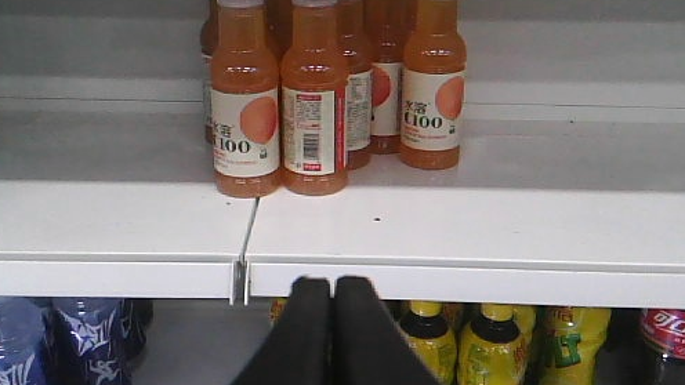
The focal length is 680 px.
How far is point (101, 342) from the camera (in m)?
0.76
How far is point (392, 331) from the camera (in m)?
0.10
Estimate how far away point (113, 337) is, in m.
0.78
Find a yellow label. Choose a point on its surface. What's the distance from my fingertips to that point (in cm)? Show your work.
Where the fingertips would meet: at (333, 326), depth: about 12.0 cm
Yellow label: at (575, 330), depth: about 73.1 cm
Ahead = object depth - fingertip depth = 73.1 - 12.0 = 61.1 cm
Right of the fingertips: about 25.7 cm
Down from the fingertips: about 15.6 cm
Total distance = sqrt(ahead^2 + right^2 + down^2) = sqrt(61.1^2 + 25.7^2 + 15.6^2) = 68.1 cm
